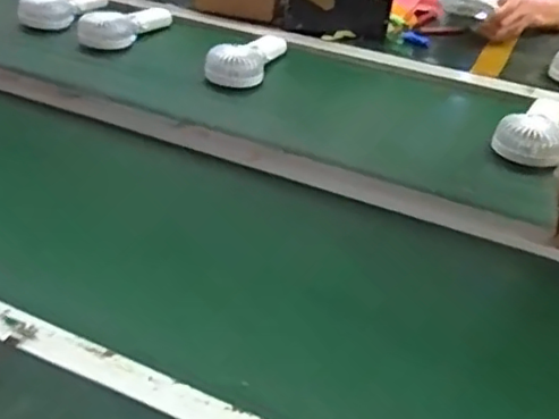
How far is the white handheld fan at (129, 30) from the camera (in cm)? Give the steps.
Edges: (76, 30), (172, 24)
True span: about 16.5 cm
Apparent span = sqrt((172 - 76)^2 + (30 - 24)^2) = 96 px
Focal length: about 700 px
Depth = focal length * true span / apparent span = 700 * 16.5 / 96 = 120.3 cm
